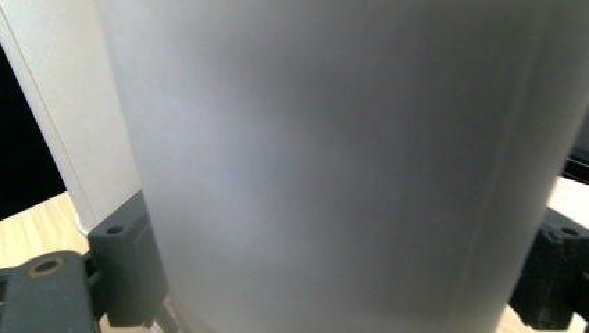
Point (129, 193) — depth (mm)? 117
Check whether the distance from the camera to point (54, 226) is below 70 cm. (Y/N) Y.
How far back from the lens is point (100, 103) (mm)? 104
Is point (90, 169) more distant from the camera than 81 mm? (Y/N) Y.
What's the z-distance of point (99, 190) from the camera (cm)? 12.0
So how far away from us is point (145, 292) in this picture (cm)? 7.0
